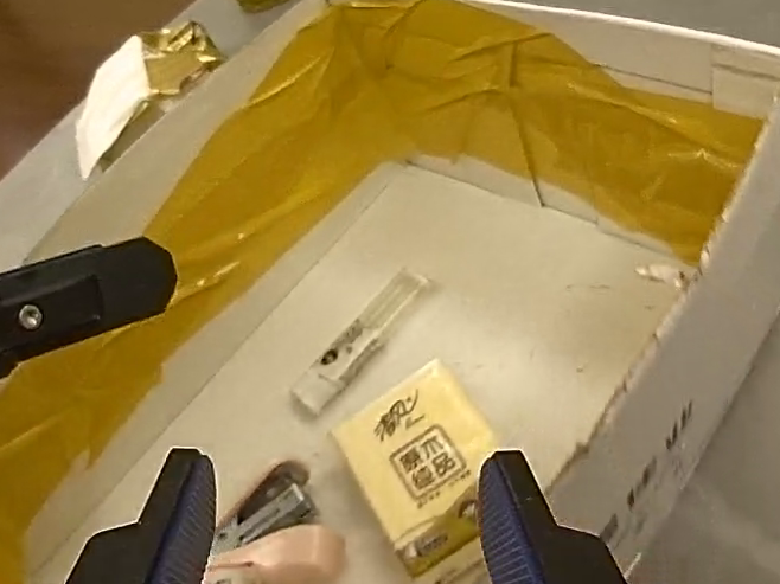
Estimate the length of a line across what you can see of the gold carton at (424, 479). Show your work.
Actual size ~ 5.0 cm
Edges: (372, 507), (494, 442)
Apparent size = sqrt((494 - 372)**2 + (507 - 442)**2) = 138 px
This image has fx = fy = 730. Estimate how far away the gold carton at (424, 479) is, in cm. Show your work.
Depth = focal length * actual size / apparent size = 730 * 5.0 / 138 = 26.4 cm
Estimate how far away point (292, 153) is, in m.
0.351
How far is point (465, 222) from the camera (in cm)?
36.2
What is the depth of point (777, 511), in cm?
21.8
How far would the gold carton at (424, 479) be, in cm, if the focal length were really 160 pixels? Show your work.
Depth = focal length * actual size / apparent size = 160 * 5.0 / 138 = 5.8 cm
